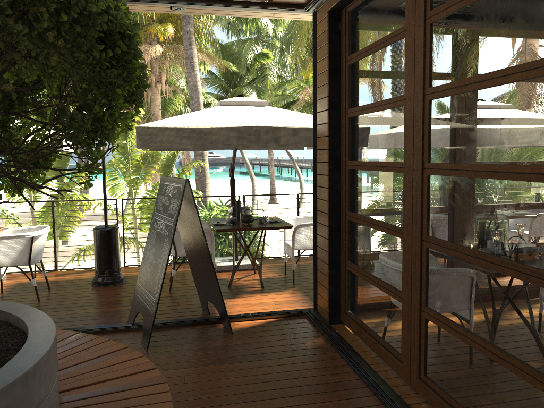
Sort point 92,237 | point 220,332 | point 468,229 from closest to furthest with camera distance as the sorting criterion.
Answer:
point 468,229
point 220,332
point 92,237

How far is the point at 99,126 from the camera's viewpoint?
1427 mm

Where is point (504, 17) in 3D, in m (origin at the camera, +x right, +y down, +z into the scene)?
(1.09, -0.83, 2.20)

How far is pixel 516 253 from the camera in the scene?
7.13 ft

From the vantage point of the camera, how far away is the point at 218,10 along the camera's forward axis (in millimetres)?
4547

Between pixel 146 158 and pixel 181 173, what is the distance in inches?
47.8

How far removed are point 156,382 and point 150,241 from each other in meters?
2.32

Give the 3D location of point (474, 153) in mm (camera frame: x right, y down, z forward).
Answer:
(1053, -215, 2455)

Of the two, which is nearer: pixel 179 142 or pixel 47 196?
pixel 179 142

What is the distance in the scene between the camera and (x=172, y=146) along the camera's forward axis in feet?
14.9

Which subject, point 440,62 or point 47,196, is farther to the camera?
point 47,196

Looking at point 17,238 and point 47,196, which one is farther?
point 47,196

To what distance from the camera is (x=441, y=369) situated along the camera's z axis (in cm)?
281

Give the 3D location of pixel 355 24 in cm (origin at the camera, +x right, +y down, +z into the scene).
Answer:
(70, -142, 392)

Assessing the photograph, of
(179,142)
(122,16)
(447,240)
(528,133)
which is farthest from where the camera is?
(179,142)

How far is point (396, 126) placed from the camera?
3272mm

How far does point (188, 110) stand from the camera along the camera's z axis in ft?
89.8

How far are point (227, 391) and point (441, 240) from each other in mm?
1719

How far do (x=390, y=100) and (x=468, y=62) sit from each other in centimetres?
87

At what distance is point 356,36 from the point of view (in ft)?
12.8

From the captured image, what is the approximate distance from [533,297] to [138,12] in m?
14.3

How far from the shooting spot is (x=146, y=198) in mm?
6758

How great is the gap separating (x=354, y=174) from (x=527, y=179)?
2.00 m
